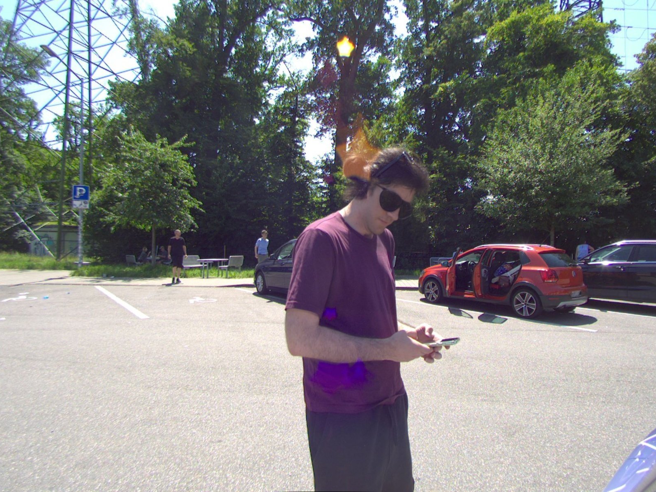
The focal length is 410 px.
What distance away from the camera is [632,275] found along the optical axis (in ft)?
30.4

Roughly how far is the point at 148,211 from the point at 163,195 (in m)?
0.98

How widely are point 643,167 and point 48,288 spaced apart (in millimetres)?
25582

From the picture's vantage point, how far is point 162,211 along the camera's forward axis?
18.0 meters

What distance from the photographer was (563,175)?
16234 mm

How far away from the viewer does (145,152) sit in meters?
17.9

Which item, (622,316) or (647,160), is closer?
(622,316)

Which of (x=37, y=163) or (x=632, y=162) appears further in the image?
(x=37, y=163)

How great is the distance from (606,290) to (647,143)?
17955 mm

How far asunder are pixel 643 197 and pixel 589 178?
727 centimetres

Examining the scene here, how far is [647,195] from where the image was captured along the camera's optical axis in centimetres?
1962

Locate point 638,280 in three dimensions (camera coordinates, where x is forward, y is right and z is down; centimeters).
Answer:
(912, 692, 74)

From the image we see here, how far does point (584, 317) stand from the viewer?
8.20m

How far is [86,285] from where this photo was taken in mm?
13668

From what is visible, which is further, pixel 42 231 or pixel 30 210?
pixel 30 210

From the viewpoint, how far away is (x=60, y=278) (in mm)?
15577

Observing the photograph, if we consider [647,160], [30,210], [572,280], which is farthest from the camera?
[30,210]

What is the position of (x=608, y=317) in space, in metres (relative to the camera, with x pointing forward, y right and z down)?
(8.27, 5.67, 1.40)

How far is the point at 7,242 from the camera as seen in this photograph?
45847mm

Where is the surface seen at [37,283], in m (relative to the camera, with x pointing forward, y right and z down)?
(13.94, -9.97, 1.23)

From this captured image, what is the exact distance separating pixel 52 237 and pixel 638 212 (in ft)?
145

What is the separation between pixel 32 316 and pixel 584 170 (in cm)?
1977

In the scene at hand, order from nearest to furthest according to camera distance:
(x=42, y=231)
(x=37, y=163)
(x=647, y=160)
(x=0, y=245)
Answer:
(x=647, y=160)
(x=42, y=231)
(x=0, y=245)
(x=37, y=163)
